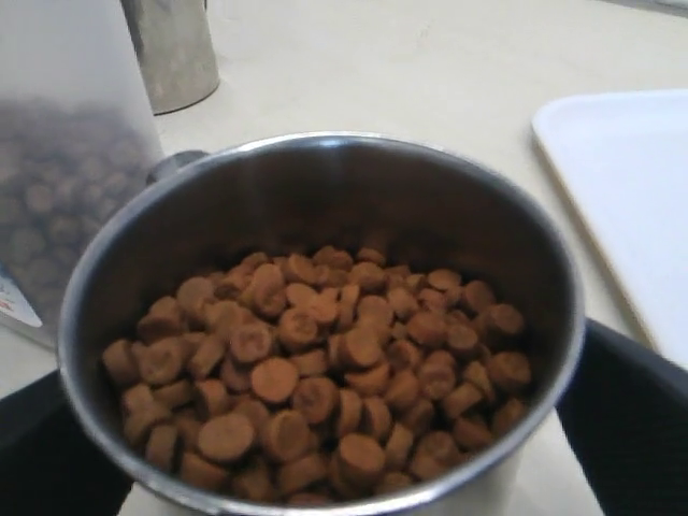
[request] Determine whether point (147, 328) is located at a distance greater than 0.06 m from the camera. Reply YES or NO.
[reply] YES
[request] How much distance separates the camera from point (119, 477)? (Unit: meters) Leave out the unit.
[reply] 0.099
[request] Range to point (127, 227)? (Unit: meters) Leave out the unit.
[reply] 0.099
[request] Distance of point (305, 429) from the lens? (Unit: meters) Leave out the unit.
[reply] 0.083
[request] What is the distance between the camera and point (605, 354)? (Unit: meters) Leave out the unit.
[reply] 0.100
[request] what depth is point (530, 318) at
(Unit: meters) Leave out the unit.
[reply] 0.097
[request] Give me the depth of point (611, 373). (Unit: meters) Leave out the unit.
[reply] 0.097
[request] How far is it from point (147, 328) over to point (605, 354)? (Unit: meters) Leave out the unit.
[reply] 0.086
